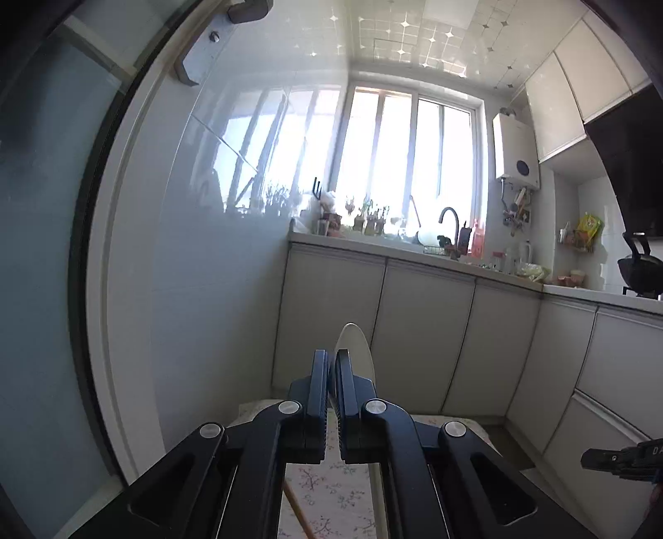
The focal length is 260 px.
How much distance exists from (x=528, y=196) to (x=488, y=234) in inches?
18.43

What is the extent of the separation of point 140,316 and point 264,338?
30.57 inches

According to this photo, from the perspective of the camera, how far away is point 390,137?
5.284 feet

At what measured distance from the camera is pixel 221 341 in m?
0.604

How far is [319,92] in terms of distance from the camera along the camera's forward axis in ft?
3.050

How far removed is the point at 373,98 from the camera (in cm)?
159.0

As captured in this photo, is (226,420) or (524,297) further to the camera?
(524,297)

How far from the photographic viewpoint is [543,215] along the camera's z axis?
4.020 feet

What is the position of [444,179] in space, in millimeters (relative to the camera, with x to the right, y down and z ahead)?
(804, -810, 1594)

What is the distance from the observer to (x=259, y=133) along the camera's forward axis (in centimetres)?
55.3

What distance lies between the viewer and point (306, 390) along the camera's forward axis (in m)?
0.097

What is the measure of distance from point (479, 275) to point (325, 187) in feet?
3.560

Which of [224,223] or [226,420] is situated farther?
[226,420]

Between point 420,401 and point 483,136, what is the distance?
1863mm

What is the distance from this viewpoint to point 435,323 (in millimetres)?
1001

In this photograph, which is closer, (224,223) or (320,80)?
(224,223)

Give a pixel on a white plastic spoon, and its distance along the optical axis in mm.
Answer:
[356,346], 146 mm

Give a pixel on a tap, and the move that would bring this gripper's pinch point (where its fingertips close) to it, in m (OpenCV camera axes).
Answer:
[457, 229], offset (0.727, -0.395, 1.210)

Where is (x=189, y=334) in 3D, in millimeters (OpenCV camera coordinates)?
(-289, 86, 455)
